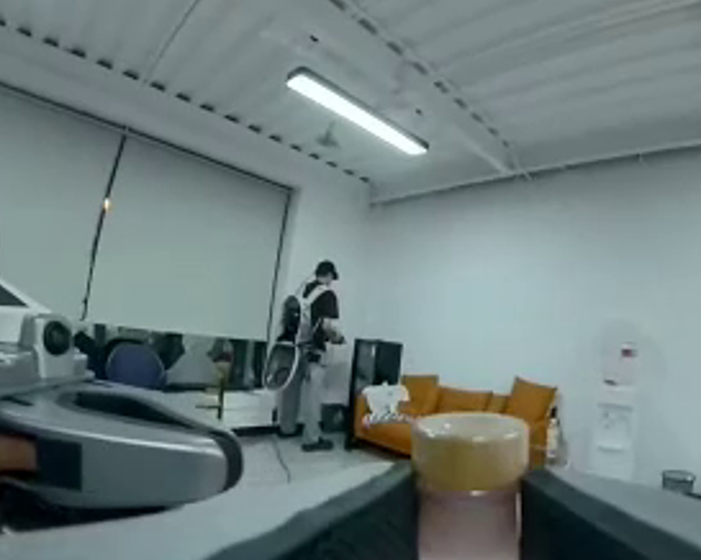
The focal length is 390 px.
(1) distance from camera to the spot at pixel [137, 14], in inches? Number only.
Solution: 104
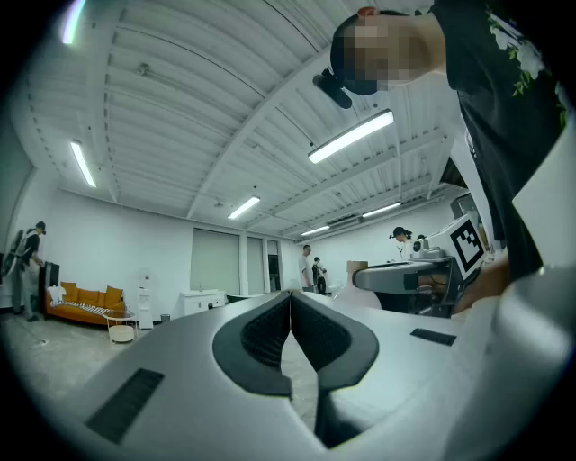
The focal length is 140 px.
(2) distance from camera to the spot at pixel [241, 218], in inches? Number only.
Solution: 187
